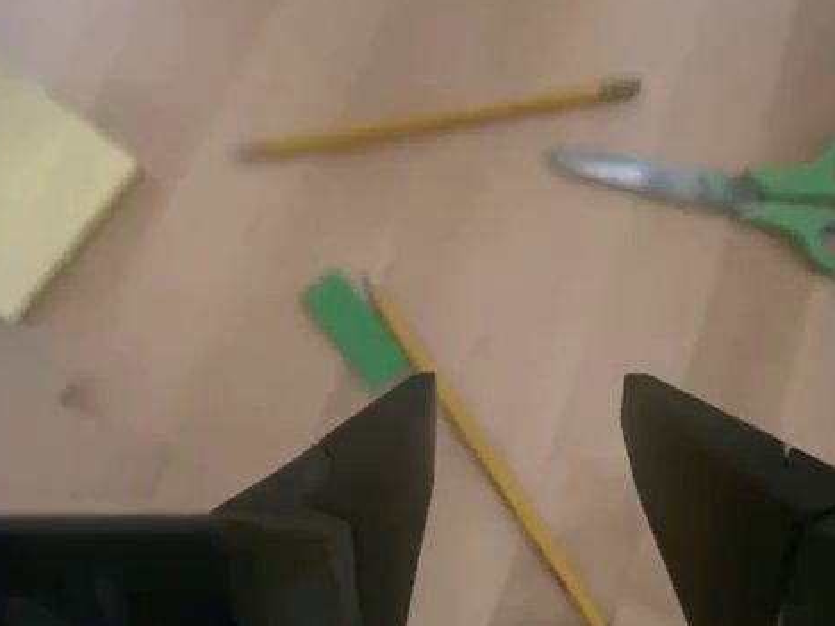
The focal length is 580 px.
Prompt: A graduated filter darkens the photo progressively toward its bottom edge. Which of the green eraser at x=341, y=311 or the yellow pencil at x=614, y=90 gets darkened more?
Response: the green eraser

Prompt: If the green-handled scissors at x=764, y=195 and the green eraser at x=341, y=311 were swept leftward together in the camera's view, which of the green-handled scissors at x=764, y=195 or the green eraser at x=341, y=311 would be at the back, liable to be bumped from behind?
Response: the green-handled scissors

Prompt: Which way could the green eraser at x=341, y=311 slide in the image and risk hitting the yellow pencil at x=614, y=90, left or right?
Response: right

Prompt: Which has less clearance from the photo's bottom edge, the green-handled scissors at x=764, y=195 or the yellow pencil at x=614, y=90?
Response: the green-handled scissors

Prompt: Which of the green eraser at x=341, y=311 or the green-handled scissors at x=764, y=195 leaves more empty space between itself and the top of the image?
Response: the green eraser

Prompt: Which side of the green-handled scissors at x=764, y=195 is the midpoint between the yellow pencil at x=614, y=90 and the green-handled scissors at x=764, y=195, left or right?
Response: left

